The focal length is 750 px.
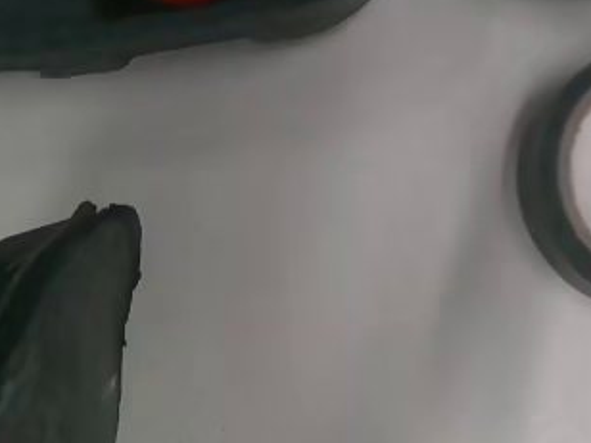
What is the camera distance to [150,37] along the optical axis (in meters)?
0.137

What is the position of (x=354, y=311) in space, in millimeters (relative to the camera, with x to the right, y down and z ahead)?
(12, 17, 149)

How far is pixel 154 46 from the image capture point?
141 mm

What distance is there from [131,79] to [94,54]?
17mm

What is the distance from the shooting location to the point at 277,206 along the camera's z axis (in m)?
0.151

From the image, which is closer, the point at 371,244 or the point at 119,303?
the point at 119,303

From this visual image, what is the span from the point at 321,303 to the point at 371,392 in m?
0.019

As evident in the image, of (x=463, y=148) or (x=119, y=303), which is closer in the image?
(x=119, y=303)

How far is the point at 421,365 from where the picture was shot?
0.147 m

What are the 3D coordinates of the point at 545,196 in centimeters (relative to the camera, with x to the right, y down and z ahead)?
(4.9, -0.5, 14.3)

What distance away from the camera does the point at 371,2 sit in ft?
0.513

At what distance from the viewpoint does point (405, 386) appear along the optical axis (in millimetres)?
147

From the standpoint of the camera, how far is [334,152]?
153 millimetres

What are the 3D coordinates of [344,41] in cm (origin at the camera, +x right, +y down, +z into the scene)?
(1.0, -3.8, 15.6)

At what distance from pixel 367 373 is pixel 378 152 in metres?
0.043

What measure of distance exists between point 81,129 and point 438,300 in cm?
8.0

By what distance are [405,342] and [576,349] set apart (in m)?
0.033

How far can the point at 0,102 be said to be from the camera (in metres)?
0.159

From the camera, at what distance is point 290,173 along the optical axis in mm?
152

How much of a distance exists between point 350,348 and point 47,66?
0.080 m
